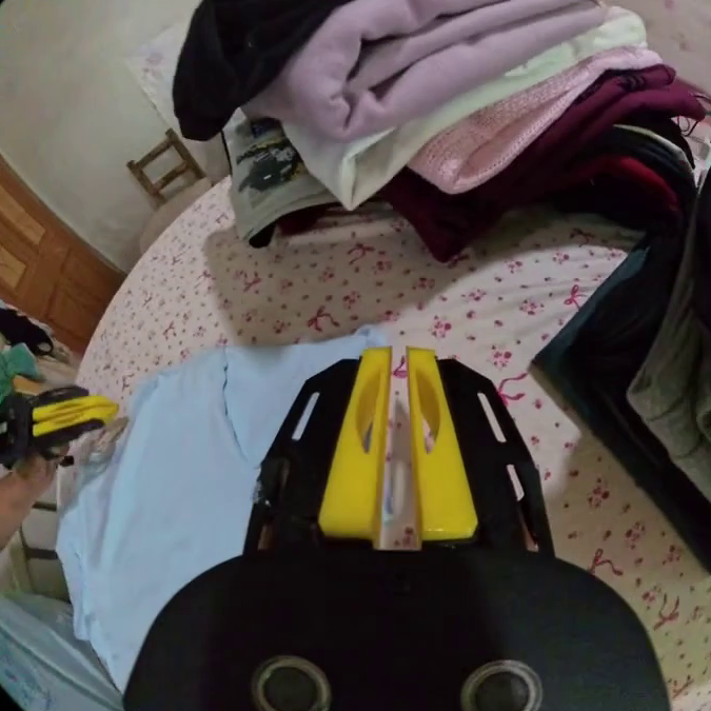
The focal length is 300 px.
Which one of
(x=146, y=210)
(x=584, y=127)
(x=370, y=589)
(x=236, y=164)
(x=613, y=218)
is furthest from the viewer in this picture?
(x=146, y=210)

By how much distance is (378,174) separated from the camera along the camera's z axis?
176mm

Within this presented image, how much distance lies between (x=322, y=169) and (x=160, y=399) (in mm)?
324

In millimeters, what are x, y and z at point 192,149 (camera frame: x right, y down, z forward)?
(-945, -1124, 1289)

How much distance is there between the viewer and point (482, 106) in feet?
0.48

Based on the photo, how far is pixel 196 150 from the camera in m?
1.30

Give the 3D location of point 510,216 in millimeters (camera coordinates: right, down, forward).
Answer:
(165, -154, 272)

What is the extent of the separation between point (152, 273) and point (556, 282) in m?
0.63

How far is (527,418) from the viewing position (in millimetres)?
192

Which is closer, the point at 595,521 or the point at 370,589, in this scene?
the point at 370,589

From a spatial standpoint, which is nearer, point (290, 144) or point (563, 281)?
point (563, 281)

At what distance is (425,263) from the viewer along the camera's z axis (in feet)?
0.92

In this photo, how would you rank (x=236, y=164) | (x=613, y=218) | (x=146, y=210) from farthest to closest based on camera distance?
(x=146, y=210), (x=236, y=164), (x=613, y=218)

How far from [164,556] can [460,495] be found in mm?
351

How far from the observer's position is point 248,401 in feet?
0.93

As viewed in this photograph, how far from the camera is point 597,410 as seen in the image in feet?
0.52

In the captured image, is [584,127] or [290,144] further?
[290,144]

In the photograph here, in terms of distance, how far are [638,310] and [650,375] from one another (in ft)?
0.18

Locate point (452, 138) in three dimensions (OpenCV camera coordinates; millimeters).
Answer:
(61, -147, 160)

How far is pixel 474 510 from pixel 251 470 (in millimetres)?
239

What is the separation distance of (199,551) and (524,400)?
32.8 cm

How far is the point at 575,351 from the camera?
168 mm

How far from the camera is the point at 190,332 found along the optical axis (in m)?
0.36
